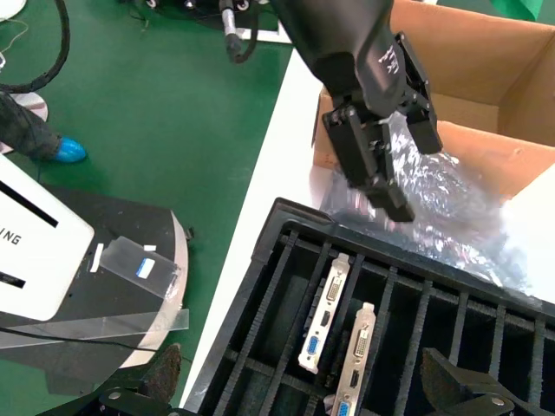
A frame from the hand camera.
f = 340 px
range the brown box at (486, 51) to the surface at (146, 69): 159.3 cm.
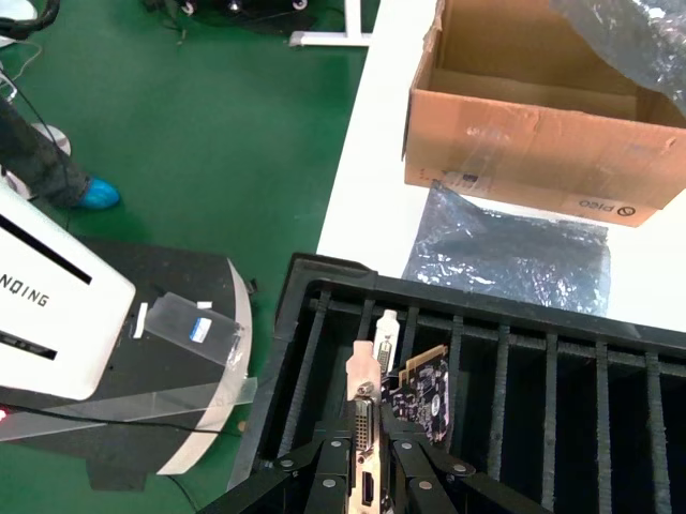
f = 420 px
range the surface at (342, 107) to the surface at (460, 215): 122.5 cm.
